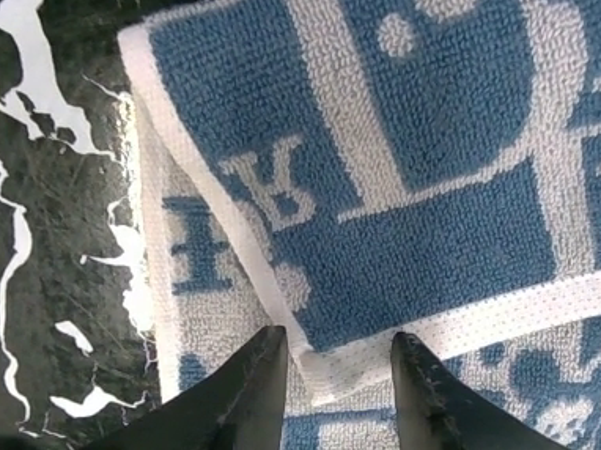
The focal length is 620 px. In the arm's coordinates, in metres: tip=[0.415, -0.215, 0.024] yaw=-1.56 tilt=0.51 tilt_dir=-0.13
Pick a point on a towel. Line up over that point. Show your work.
Towel: at (556, 158)
Going straight down, the gripper lands at: (338, 345)
Error right in the image: about 0.044 m
Error up in the image: about 0.049 m
Image right, in the arm's axes = (cos(yaw), sin(yaw)) = (cos(-1.56), sin(-1.56)) = (0.011, -1.000)
Image up, in the arm's axes = (-sin(yaw), cos(yaw)) = (1.000, 0.011)
Move = error right * image right + error up * image up = 0.044 * (0.011, -1.000) + 0.049 * (1.000, 0.011) = (0.049, -0.043) m
Target = tip + move = (0.415, -0.215) + (0.049, -0.043) = (0.464, -0.258) m
Length of the move = sqrt(0.049^2 + (-0.043)^2) = 0.065 m
Lined up to begin with (within 0.02 m)? 0.065 >= 0.02, so no
